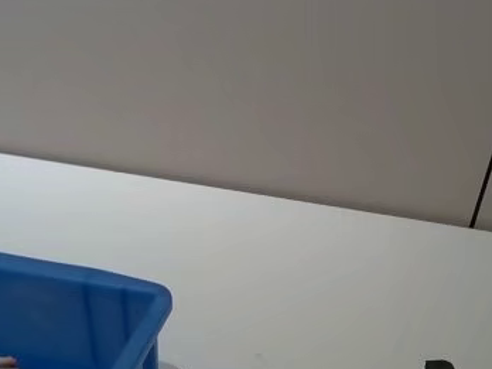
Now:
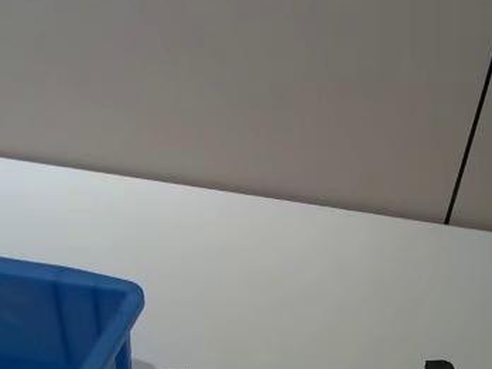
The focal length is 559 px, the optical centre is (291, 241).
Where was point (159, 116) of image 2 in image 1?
[183, 118]
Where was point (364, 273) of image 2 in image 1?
[388, 277]
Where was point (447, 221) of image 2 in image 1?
[472, 224]
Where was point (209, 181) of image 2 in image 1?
[233, 183]
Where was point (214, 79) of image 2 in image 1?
[239, 81]
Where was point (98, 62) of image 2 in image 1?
[124, 64]
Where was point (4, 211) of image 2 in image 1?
[31, 211]
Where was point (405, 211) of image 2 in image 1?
[429, 214]
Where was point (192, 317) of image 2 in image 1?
[217, 319]
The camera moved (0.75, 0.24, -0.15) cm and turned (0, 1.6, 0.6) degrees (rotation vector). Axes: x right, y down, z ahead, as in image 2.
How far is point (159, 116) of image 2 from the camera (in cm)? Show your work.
Match in image 1: (183, 118)
Lens distortion: small
Without the rotation = (183, 118) rotated by (0, -1.6, -0.6) degrees = (165, 119)
Parallax in x = 165 - 159 = 6 px, too small to triangulate
Estimated depth ≈ 54.1 cm
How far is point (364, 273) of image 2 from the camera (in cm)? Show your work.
Match in image 1: (388, 277)
Lens distortion: small
Without the rotation = (388, 277) rotated by (0, -1.6, -0.6) degrees = (372, 276)
Parallax in x = 372 - 364 = 8 px, too small to triangulate
Estimated depth ≈ 47.6 cm
